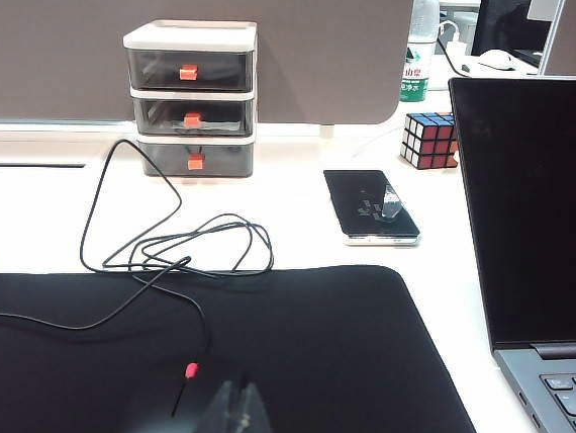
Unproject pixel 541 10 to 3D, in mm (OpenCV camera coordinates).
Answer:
(476, -386, 877)

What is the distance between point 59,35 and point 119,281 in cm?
41.1

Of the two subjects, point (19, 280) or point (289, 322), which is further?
point (19, 280)

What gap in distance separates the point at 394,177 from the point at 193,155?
24.5 cm

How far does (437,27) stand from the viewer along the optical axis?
739 mm

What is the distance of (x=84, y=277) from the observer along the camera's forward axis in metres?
0.367

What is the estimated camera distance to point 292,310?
34.0cm

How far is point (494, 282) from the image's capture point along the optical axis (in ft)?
1.025

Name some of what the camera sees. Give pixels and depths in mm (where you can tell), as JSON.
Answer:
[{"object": "puzzle cube", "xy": [430, 141], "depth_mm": 577}, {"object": "looped cable", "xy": [186, 251]}, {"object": "phone", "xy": [371, 206], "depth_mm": 479}, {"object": "black mat", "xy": [259, 356], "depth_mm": 298}, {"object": "bottle", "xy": [417, 42], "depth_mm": 738}, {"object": "dark mouse", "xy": [161, 418], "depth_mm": 252}]

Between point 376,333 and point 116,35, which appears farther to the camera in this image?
point 116,35

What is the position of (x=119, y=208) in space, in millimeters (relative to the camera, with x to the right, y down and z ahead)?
(-175, -8, 477)

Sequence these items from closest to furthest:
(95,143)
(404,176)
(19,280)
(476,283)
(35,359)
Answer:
(35,359) → (19,280) → (476,283) → (404,176) → (95,143)

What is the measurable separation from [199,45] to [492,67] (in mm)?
999

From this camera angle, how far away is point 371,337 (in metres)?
0.318

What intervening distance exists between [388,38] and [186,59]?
0.947ft

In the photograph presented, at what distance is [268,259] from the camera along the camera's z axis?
1.323ft

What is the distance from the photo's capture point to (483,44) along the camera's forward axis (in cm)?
186.7

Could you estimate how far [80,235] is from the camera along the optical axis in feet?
1.412
